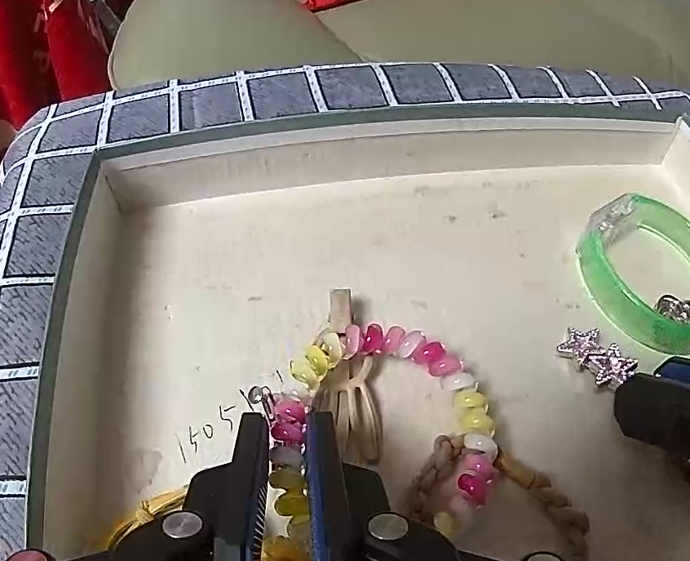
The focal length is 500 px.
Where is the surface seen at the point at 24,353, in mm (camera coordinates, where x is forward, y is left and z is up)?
(154, 115, -26)

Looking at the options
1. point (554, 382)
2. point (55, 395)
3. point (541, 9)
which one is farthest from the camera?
point (541, 9)

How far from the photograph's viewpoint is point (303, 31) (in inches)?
19.83

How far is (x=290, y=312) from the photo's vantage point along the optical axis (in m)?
0.170

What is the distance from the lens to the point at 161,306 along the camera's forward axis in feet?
0.559

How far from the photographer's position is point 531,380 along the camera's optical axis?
156 millimetres

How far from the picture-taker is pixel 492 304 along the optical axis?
0.575 feet

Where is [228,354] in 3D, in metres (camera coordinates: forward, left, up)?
(0.159, 0.038, -0.024)

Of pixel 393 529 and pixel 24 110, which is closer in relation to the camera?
pixel 393 529

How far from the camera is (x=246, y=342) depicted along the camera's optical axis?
6.40 inches

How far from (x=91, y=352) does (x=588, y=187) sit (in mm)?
223

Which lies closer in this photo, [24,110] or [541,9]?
[24,110]

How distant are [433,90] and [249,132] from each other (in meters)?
0.134

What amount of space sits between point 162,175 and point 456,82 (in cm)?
18.3

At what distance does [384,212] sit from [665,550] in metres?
0.164

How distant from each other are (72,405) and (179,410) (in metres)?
0.034

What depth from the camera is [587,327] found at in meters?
0.170

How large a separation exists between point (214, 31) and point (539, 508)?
0.504 m

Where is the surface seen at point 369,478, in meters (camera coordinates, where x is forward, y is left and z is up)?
(0.097, -0.006, -0.040)

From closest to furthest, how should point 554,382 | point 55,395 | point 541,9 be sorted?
point 55,395, point 554,382, point 541,9

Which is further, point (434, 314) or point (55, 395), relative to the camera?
point (434, 314)

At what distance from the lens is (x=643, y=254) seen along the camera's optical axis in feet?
0.642

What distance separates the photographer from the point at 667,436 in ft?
0.362
